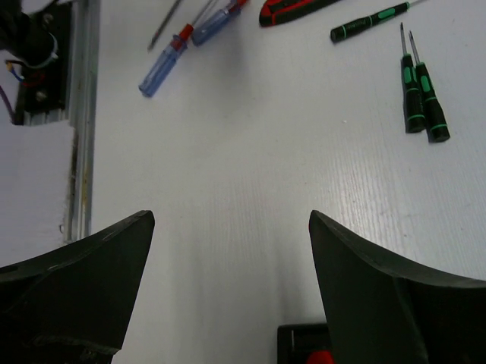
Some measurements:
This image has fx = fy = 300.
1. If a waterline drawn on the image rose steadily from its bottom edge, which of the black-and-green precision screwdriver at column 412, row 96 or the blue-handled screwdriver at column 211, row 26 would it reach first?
the black-and-green precision screwdriver
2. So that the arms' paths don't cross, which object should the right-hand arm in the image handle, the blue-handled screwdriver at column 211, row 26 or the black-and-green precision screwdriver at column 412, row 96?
the black-and-green precision screwdriver
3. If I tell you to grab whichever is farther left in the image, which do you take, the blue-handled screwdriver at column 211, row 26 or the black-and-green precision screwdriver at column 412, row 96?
the blue-handled screwdriver
